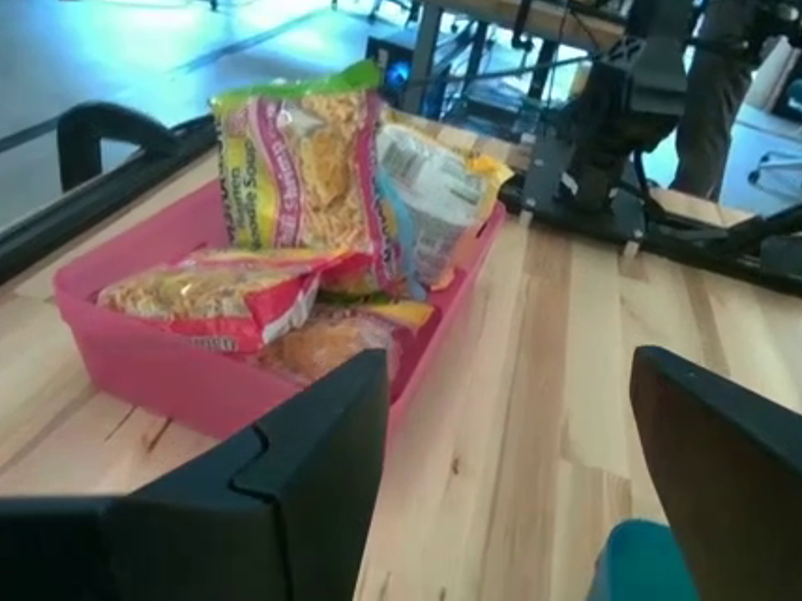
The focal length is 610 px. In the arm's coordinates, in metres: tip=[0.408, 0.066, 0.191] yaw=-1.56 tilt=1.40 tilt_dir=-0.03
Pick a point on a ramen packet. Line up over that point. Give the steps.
Ramen packet: at (308, 191)
Going straight down, the gripper lands: below the picture
Gap right in the picture ≈ -0.085 m
Gap up in the picture ≈ 0.244 m
Picture right, in the arm's axes = (cos(yaw), sin(yaw)) = (cos(-1.56), sin(-1.56)) = (0.011, -1.000)
Picture up, in the arm's axes = (-sin(yaw), cos(yaw)) = (1.000, 0.011)
Move = gap right * picture right + gap up * picture up = -0.085 * (0.011, -1.000) + 0.244 * (1.000, 0.011) = (0.243, 0.088) m
Goal = tip + move = (0.408, 0.066) + (0.243, 0.088) = (0.651, 0.154) m
Length of the move = sqrt(0.243^2 + 0.088^2) = 0.258 m
Lined up before moving (within 0.02 m)? 0.258 >= 0.02, so no
